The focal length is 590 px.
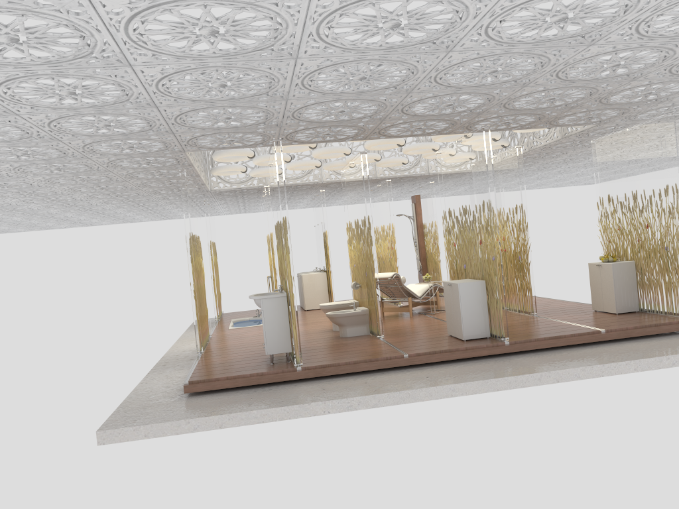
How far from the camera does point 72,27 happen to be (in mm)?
3580

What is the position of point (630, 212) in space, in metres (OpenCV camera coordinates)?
(4.14, -0.60, 8.36)

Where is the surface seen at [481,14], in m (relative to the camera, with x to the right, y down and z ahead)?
(0.96, -1.63, 3.99)

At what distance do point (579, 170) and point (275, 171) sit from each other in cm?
1171

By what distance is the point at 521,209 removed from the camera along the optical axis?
29.4 ft

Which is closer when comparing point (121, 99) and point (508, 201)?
point (121, 99)

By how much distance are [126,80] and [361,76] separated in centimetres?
196

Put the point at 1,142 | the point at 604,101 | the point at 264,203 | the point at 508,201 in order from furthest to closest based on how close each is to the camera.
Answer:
the point at 264,203 > the point at 508,201 > the point at 604,101 > the point at 1,142

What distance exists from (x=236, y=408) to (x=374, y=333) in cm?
303

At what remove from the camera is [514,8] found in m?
3.95

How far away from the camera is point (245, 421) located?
560cm

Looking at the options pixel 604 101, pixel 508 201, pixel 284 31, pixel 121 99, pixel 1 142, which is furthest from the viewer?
pixel 508 201

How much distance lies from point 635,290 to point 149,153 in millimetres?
6999

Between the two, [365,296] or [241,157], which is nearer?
[365,296]

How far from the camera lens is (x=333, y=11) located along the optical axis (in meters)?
3.71

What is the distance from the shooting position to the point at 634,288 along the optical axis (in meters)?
8.35

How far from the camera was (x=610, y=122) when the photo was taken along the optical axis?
28.9ft

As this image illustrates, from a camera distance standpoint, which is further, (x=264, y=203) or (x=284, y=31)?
(x=264, y=203)

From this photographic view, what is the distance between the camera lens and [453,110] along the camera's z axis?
6.91 meters

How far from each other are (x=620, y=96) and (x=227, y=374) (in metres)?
5.69

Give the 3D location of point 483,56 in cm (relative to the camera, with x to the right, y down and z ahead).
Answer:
(121, -166, 492)

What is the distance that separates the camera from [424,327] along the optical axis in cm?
886

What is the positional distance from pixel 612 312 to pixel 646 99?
2.96 metres
